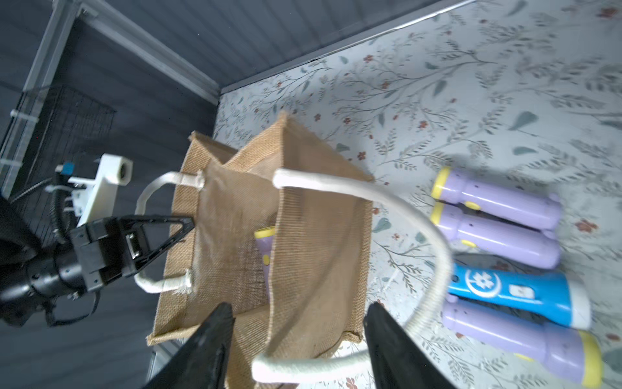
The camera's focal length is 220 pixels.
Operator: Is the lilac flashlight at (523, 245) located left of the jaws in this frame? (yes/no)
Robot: no
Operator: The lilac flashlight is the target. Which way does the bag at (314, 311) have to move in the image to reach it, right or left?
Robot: right
